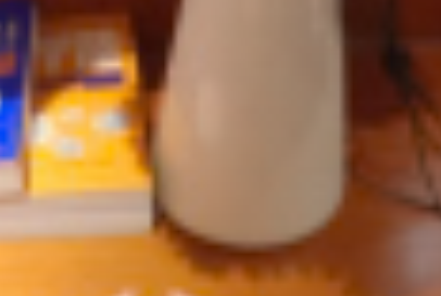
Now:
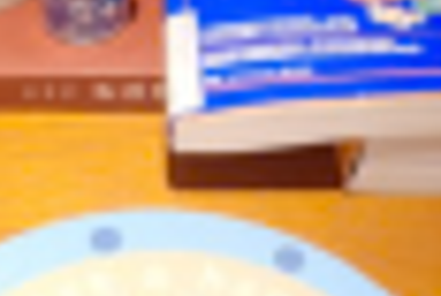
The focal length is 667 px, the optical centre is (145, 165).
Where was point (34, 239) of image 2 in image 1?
out of view
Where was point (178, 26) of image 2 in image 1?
out of view
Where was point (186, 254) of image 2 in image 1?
out of view
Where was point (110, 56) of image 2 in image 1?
out of view
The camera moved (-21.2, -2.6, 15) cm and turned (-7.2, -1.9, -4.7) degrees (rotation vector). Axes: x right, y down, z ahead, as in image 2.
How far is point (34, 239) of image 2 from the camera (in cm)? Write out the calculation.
Same point in image 1: out of view, so can't triangulate
Depth by eye ≈ 25.1 cm
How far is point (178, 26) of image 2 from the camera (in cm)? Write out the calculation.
Same point in image 1: out of view, so can't triangulate
Depth by eye ≈ 27.1 cm
